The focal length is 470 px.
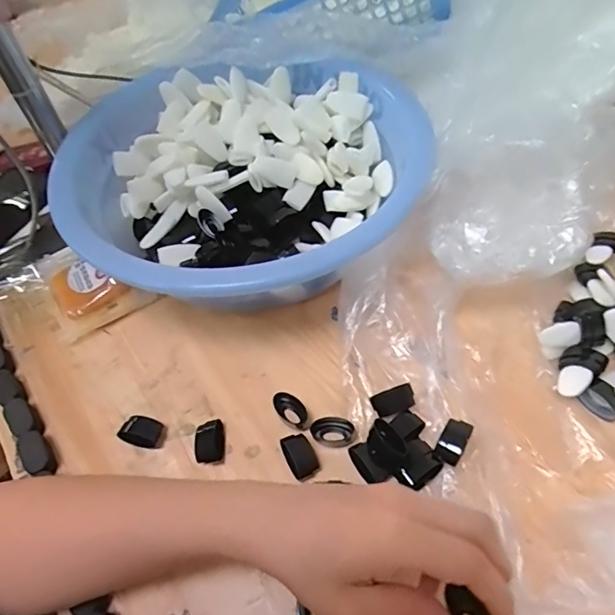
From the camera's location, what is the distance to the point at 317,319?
1.443ft

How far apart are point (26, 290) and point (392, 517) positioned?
1.495 ft

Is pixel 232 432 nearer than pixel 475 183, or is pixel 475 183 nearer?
pixel 232 432

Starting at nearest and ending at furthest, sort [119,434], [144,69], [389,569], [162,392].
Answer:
[389,569] → [119,434] → [162,392] → [144,69]

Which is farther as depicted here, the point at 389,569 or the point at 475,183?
the point at 475,183

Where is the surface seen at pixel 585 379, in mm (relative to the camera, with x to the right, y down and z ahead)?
(215, 56, 363)

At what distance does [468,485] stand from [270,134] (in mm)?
398

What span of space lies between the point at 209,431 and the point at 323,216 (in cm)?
24.1

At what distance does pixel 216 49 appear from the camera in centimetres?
51.0

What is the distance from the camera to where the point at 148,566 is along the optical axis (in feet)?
0.882

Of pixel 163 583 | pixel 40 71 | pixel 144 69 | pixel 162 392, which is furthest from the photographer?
pixel 144 69

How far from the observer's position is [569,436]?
1.153 ft

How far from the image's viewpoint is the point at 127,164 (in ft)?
1.691

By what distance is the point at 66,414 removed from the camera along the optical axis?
40.3cm

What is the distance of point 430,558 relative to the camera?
21.1 centimetres

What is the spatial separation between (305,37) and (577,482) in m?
0.519

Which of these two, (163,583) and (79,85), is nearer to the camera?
(163,583)

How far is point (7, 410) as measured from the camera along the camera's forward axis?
395 millimetres

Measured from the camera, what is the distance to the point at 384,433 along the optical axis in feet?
1.130

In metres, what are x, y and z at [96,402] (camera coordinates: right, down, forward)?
(-0.183, 0.082, 0.405)

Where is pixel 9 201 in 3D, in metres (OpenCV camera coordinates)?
(-0.376, -0.134, 0.590)

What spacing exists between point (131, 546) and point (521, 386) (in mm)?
304

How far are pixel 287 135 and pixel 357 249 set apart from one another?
0.633 feet
